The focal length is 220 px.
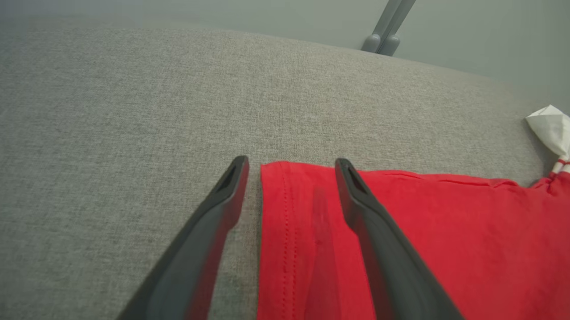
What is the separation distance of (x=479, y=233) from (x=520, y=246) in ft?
0.098

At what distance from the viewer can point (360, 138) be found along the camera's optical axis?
0.552 ft

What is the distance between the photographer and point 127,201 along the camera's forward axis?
117mm

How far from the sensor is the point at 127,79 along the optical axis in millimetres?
164

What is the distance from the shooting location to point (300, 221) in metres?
0.117

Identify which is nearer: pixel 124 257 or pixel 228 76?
pixel 124 257

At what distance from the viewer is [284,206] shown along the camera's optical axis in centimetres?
11.8

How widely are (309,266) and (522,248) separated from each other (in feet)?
0.486

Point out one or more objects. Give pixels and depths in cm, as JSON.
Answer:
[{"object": "grey cushion", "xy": [111, 110], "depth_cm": 14.6}]

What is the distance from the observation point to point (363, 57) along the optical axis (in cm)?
25.0

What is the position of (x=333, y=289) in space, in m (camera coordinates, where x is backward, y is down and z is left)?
(-0.109, 0.070, -0.024)

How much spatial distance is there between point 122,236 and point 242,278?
65 mm

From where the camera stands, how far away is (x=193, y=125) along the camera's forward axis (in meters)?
0.150

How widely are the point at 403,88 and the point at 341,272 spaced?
0.626 feet

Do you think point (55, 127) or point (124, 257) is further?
point (55, 127)

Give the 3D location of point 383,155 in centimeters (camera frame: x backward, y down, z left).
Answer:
(-16.3, 0.3, -7.3)

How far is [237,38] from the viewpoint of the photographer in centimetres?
22.3
